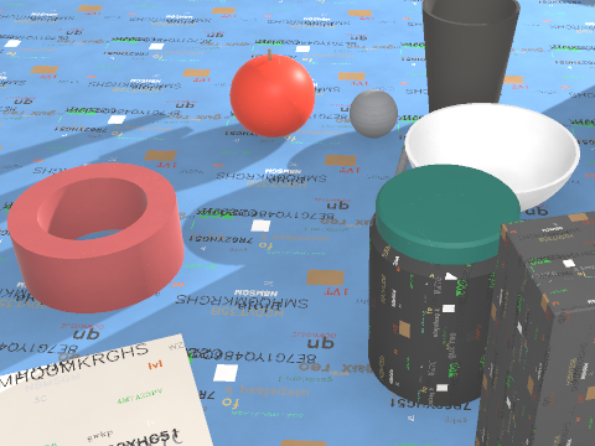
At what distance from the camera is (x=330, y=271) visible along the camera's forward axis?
636 mm

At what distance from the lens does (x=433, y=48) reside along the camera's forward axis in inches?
28.82

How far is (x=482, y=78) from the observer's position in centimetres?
73.1

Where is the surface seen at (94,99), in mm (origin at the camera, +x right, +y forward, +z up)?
(-194, 860, 118)

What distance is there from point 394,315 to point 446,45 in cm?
30.5

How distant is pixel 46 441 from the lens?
522 mm

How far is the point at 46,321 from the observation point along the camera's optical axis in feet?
1.991

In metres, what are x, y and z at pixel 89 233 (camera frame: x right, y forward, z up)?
(-0.159, 0.685, -0.008)

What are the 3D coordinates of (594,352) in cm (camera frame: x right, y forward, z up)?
(12.7, 37.0, -5.5)

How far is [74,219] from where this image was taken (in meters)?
0.672

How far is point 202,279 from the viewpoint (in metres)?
0.635

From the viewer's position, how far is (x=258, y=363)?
1.854 ft

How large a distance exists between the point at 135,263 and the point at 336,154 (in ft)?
0.767

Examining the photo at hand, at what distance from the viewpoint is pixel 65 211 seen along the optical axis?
2.172 ft
